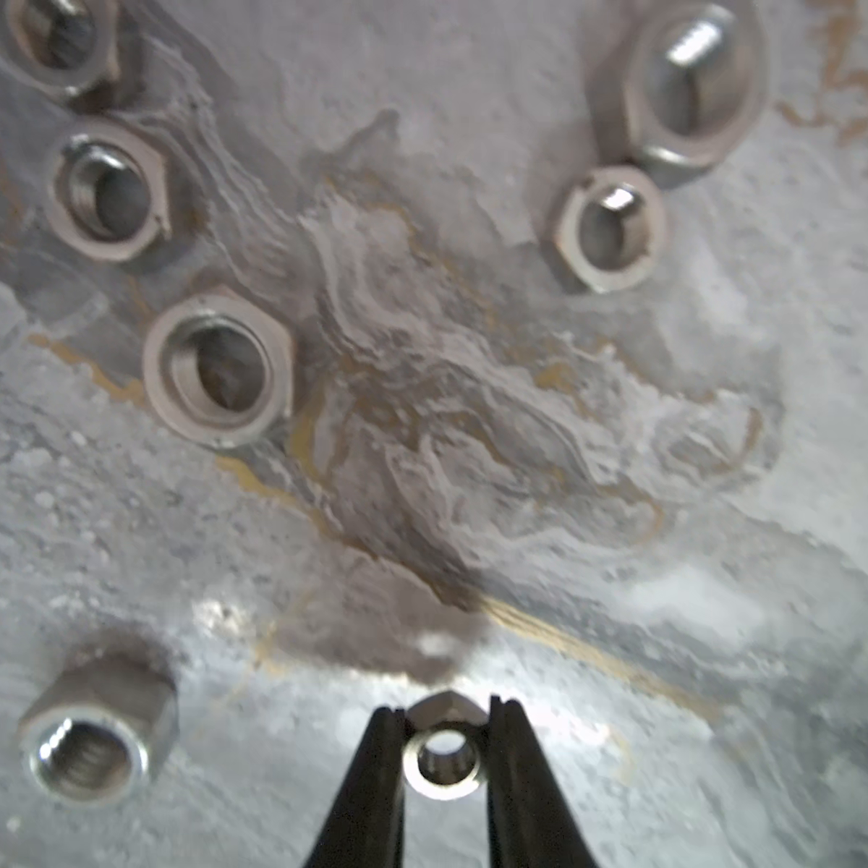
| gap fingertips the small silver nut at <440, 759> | 0.3 inches. |
